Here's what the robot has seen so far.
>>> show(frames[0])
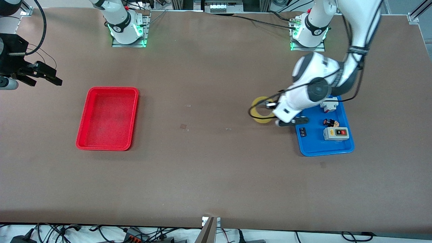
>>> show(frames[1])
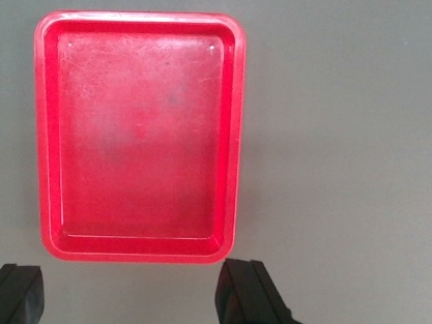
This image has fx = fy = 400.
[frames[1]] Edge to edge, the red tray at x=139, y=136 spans 26.6 centimetres.
